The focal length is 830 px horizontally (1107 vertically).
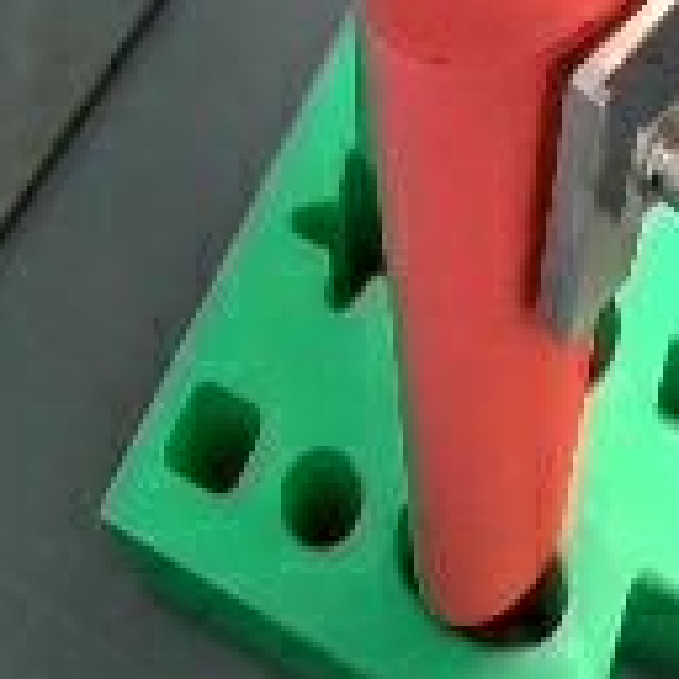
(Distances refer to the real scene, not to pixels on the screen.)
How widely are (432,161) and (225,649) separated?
215 millimetres

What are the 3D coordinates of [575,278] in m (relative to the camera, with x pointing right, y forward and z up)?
(0.038, 0.130, 0.007)

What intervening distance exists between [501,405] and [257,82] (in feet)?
0.919

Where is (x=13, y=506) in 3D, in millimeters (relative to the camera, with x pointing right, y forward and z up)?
(-124, 333, -48)

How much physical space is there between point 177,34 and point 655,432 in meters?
0.281

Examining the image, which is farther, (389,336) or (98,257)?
(98,257)

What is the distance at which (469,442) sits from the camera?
0.555ft

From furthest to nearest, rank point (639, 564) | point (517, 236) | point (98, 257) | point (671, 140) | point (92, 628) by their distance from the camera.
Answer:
point (98, 257) > point (92, 628) > point (639, 564) > point (517, 236) > point (671, 140)

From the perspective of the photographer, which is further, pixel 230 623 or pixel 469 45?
pixel 230 623

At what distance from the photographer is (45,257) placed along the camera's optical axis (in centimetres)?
38.0

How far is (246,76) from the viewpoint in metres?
0.414

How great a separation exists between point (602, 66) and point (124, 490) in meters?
0.209

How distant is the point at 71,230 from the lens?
38.4cm

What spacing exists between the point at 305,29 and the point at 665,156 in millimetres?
339

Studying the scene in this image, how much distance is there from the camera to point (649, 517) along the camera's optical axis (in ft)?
0.844

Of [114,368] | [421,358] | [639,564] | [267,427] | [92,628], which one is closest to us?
[421,358]

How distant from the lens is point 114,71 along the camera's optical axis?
42.1 cm

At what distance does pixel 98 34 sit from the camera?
41.2 cm

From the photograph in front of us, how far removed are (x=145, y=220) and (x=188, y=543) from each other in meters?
0.150

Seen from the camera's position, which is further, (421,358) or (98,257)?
(98,257)

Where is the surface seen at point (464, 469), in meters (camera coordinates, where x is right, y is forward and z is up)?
(0.027, 0.175, -0.021)

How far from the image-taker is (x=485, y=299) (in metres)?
0.141

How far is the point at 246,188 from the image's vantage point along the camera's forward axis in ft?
1.266
